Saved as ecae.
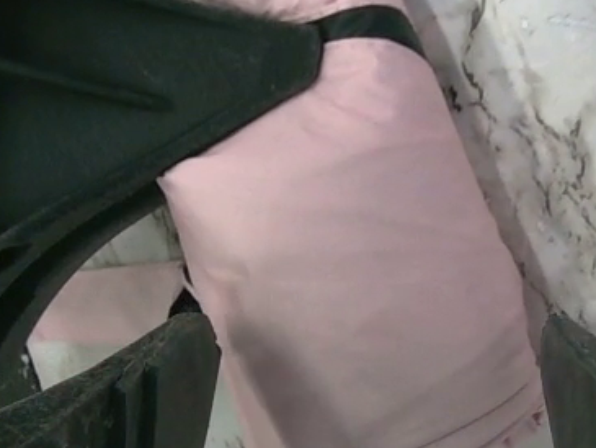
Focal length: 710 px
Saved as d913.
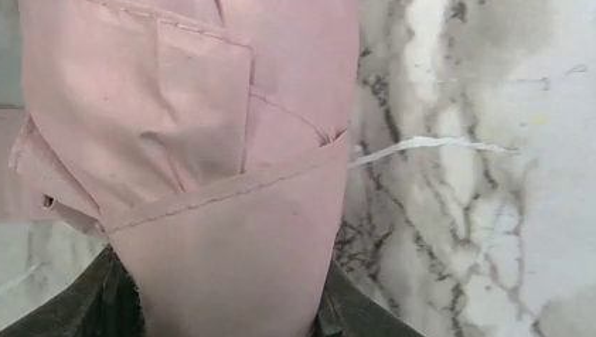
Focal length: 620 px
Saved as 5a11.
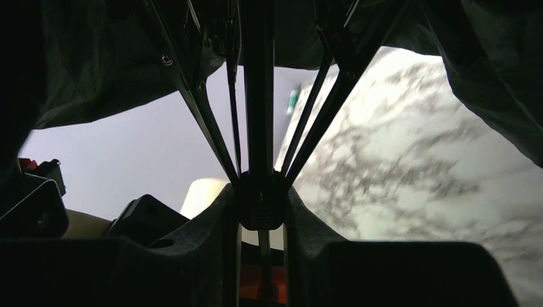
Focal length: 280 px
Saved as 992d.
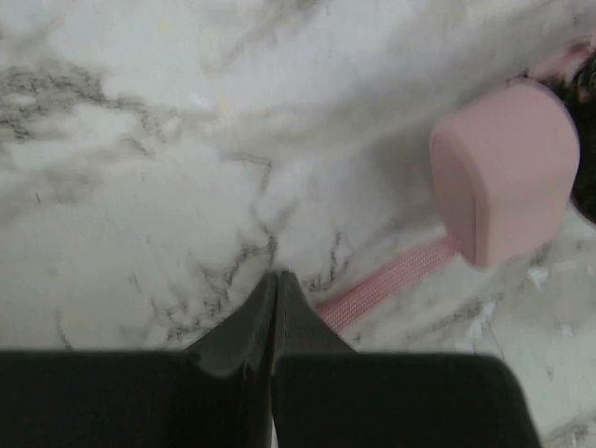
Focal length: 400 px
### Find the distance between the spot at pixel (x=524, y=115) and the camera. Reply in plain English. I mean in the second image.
Estimated at 15.5 centimeters.

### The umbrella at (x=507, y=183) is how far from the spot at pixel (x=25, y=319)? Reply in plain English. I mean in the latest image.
I get 17.6 centimeters.

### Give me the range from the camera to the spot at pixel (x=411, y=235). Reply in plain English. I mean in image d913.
It's roughly 16.0 centimeters from the lens.

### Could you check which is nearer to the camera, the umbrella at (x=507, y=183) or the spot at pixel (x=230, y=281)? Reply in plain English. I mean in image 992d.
The nearer one is the umbrella at (x=507, y=183).

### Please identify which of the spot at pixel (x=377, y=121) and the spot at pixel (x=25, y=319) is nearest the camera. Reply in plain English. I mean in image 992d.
It's the spot at pixel (x=377, y=121).

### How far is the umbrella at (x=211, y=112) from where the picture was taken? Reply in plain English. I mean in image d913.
Roughly 9.1 centimeters.

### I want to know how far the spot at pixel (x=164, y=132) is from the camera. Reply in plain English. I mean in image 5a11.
Roughly 74.4 centimeters.

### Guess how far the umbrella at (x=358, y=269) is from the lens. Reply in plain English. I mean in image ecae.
I'd estimate 15.4 centimeters.

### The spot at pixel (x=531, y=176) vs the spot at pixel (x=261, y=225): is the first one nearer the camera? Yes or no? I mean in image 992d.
Yes.

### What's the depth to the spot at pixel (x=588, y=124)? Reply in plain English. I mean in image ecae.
It's about 15.9 centimeters away.

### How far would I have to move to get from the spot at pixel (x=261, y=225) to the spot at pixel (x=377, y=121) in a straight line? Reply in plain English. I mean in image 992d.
approx 5.5 centimeters

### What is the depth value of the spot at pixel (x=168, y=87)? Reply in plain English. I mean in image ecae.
It's 15.8 centimeters away.

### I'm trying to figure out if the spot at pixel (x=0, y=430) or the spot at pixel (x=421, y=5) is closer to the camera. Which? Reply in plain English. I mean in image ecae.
the spot at pixel (x=0, y=430)

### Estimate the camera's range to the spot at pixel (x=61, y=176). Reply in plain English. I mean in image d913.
Maybe 10.3 centimeters.

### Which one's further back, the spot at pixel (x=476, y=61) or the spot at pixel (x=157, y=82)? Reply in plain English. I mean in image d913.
the spot at pixel (x=476, y=61)

